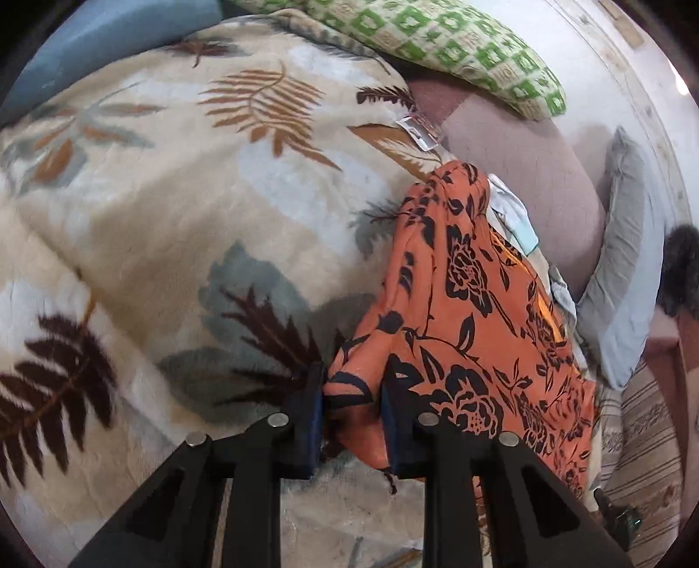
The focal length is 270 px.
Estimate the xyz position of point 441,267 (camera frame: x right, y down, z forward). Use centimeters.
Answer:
(6.2, -2.2, 17.0)

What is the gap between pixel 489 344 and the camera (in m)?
0.180

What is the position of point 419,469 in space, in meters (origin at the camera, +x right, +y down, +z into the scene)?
(0.021, 0.050, 0.065)

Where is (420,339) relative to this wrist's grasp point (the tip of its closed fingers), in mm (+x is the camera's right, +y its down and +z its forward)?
(39, -13, 9)

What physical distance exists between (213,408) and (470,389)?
0.455 ft

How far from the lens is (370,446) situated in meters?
0.104

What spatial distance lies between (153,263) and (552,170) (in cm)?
54.3

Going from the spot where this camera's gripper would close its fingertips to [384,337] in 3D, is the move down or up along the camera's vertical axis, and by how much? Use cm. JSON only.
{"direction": "up", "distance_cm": 1.9}

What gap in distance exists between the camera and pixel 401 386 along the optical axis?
0.314ft

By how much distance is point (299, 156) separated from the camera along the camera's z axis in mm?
175

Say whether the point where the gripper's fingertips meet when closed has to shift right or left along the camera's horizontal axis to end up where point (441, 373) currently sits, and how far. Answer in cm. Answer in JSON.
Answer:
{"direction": "right", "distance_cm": 5.1}

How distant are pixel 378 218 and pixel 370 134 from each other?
11.9cm

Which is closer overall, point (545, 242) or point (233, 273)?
point (233, 273)

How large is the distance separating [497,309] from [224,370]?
207mm

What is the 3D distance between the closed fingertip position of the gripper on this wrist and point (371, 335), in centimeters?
3.2

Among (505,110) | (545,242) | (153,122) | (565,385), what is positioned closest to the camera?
(153,122)

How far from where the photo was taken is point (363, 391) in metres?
0.097

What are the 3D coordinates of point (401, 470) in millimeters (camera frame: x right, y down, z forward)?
(15, 50, 65)

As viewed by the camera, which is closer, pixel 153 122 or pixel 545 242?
pixel 153 122

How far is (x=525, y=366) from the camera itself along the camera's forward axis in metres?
0.198

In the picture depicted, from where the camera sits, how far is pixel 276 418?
7.8 centimetres

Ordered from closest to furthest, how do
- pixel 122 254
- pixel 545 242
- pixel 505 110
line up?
pixel 122 254, pixel 505 110, pixel 545 242

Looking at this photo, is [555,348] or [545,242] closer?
[555,348]

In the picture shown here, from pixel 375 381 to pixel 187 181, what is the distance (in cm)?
14.5

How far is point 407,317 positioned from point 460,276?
9.0cm

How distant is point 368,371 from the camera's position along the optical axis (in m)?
0.100

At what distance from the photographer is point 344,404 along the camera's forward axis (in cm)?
9.8
